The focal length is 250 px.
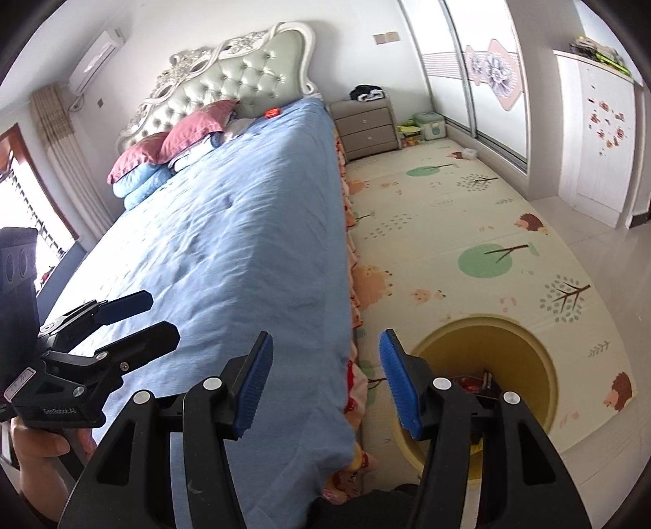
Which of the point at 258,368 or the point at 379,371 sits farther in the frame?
the point at 379,371

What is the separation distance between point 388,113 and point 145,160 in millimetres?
1777

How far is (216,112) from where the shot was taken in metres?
1.299

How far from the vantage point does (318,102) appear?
4.452 feet

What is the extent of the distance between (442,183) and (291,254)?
1.107 m

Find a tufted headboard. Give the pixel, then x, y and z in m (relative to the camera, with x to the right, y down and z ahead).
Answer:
(244, 81), at (-0.606, -1.463, 1.421)

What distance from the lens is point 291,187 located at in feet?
1.494

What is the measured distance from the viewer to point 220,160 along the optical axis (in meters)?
0.886

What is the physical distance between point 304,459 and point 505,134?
1.465 metres

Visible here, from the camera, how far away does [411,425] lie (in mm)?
67

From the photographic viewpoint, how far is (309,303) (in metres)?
0.355

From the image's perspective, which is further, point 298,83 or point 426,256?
point 298,83

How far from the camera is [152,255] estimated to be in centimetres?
41.8

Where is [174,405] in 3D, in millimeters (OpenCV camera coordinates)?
(-52, 46, 67)

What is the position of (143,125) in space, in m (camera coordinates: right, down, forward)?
(-1.692, -1.390, 1.570)

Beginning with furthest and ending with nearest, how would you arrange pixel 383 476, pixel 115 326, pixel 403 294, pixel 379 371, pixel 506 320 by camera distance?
pixel 403 294 → pixel 379 371 → pixel 383 476 → pixel 506 320 → pixel 115 326

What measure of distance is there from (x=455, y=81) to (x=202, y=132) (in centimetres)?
166.9

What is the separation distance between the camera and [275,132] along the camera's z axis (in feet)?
2.768
